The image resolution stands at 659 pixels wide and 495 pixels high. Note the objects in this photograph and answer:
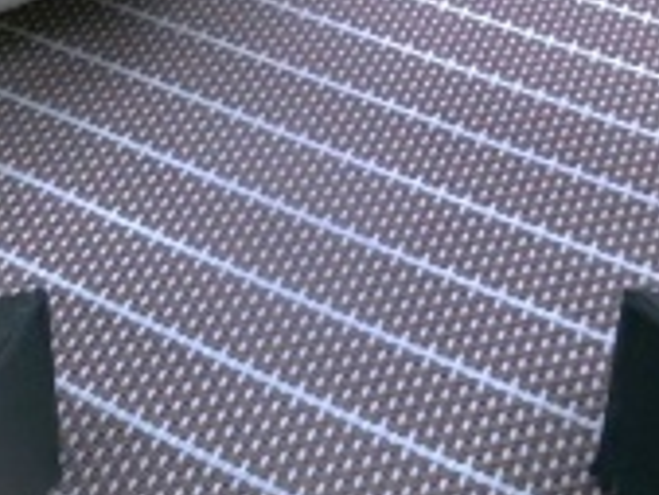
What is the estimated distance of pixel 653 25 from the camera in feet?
0.496

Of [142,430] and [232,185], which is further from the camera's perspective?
[232,185]

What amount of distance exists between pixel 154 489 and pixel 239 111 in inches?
2.45

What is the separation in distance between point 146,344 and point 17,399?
4.0cm

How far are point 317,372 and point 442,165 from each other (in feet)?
0.130

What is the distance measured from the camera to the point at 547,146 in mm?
135

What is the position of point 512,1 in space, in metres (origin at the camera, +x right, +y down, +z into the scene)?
(0.031, -0.042, 0.153)

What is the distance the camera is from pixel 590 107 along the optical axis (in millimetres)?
140

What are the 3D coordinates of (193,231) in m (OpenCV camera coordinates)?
(-0.020, -0.002, 0.123)

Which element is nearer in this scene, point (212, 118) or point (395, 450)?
point (395, 450)

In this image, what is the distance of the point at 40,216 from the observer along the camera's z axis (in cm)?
12.3

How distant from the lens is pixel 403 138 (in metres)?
0.135

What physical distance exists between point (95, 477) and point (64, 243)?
0.117 feet

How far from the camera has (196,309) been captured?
116mm

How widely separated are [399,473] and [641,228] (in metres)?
0.053

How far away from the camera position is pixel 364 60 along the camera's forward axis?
14.3cm

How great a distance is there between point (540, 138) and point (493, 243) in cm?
2.2

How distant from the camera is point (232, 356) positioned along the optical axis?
4.42 inches

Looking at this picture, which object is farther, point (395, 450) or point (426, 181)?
point (426, 181)

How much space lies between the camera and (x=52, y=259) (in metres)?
0.119

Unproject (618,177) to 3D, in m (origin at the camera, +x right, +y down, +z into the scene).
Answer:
(0.043, -0.010, 0.133)
